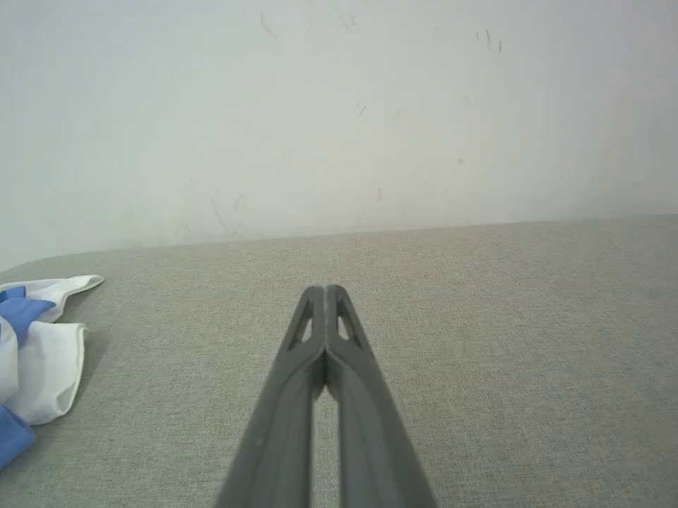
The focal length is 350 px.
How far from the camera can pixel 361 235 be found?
1.444ft

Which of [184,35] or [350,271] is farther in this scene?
[184,35]

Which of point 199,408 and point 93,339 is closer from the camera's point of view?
point 199,408

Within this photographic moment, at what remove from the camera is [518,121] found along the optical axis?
50.3 centimetres

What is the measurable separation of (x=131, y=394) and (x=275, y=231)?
1.224 feet

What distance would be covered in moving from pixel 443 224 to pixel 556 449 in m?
0.43

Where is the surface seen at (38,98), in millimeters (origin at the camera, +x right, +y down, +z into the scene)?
(-404, -209, 448)

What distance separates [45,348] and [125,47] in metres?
0.37

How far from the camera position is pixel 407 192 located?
1.849 ft

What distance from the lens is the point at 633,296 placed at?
0.31 m

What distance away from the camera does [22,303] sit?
30.1 cm

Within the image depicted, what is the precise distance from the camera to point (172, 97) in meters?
0.46

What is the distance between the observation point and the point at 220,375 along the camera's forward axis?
0.26 metres

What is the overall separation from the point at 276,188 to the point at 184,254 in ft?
0.61

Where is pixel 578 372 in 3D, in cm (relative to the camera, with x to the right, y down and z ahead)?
(16.7, 8.3, 24.3)

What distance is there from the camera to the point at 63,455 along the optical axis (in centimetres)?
21.3

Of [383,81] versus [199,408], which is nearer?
[199,408]

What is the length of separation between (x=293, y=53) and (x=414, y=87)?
0.17 meters

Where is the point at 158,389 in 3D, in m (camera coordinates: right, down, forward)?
(-0.128, 0.096, 0.249)

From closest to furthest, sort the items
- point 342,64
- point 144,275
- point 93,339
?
point 93,339 < point 144,275 < point 342,64

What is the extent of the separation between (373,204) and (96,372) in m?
0.43

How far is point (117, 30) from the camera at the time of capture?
41.0cm

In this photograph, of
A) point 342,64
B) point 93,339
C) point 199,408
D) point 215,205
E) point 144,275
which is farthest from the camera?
point 215,205
